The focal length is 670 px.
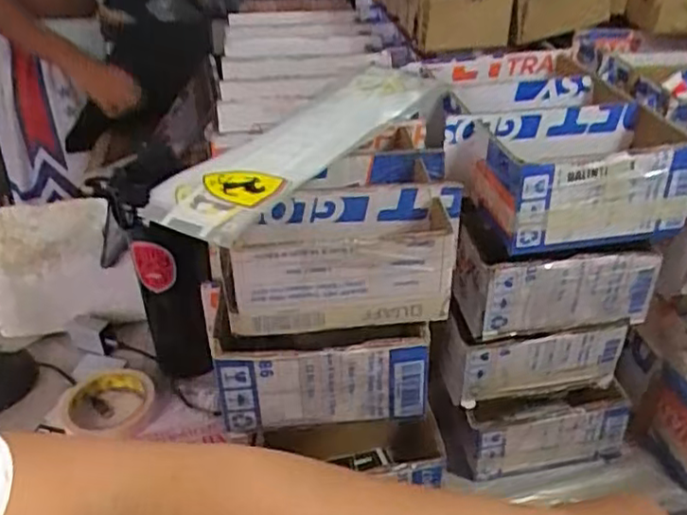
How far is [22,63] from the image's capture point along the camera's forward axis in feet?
4.68

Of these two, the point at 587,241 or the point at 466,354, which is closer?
the point at 587,241

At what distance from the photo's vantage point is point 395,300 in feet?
1.51

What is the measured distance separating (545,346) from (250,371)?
0.28 metres

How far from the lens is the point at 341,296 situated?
45.2 cm

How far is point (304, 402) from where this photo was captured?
48.4cm

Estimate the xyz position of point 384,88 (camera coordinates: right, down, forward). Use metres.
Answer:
(0.038, -0.155, 0.617)

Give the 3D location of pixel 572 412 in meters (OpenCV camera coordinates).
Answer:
(0.213, 0.144, 0.625)

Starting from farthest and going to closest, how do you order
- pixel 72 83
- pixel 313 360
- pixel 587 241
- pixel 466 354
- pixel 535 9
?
pixel 72 83, pixel 535 9, pixel 466 354, pixel 587 241, pixel 313 360

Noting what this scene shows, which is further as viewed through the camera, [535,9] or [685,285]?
[535,9]

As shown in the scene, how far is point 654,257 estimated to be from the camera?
1.821 ft

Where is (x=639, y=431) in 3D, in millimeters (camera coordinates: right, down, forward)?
(309, 181, 700)

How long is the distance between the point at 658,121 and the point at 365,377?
0.34 metres

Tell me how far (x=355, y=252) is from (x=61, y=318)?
0.54 meters

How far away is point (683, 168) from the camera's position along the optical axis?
1.683 feet

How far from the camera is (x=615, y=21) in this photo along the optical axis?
73.4 centimetres

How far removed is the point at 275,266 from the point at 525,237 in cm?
20.9

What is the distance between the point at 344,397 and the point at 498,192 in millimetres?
207

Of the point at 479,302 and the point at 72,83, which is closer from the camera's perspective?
the point at 479,302

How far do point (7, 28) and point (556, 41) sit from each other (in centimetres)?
107.8

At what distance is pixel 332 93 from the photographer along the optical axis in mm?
612

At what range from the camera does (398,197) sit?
473 mm

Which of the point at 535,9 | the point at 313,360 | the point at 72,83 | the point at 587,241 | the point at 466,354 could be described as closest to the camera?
the point at 313,360
